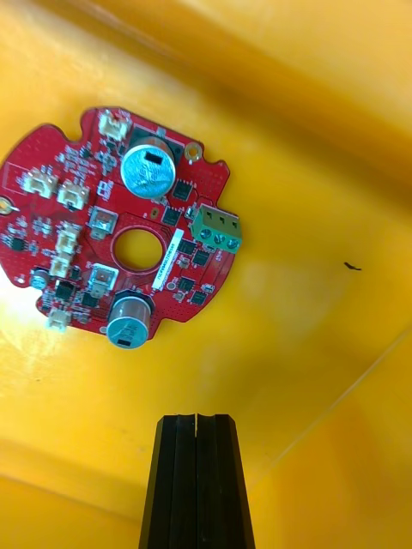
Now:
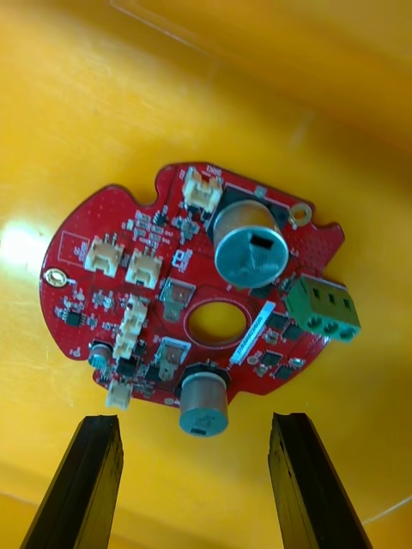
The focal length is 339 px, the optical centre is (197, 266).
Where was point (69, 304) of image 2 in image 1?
[13, 231]
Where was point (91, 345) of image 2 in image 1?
[33, 271]
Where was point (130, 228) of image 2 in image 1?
[62, 161]
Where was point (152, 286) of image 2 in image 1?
[79, 208]
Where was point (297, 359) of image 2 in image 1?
[208, 285]
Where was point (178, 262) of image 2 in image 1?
[102, 191]
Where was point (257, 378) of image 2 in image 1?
[177, 304]
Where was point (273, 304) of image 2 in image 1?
[182, 232]
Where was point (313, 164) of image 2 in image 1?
[202, 114]
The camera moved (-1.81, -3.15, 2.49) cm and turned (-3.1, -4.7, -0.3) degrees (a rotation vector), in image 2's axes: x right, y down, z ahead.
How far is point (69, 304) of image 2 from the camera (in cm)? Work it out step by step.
In image 1: (13, 231)
Lens distortion: small
Without the rotation = (13, 231) rotated by (3.1, 4.7, 0.3) degrees = (47, 213)
Shift in y = 213 - 304 = -91 px
Pixels from centre = 213 - 266 = -53 px
Depth = (focal length * move down - pixels from centre * move ahead) / shift = (339 * (-3.15) - (-53) * 2.49) / (-91) = (-1067.85 - (-131.97)) / (-91) = -935.88 / (-91) = 10.3 cm
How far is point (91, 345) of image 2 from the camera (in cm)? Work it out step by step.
In image 1: (33, 271)
Lens distortion: small
Without the rotation = (33, 271) rotated by (3.1, 4.7, 0.3) degrees = (66, 252)
Shift in y = 252 - 345 = -93 px
Pixels from centre = 252 - 266 = -14 px
Depth = (focal length * move down - pixels from centre * move ahead) / shift = (339 * (-3.15) - (-14) * 2.49) / (-93) = (-1067.85 - (-34.86)) / (-93) = -1032.99 / (-93) = 11.1 cm
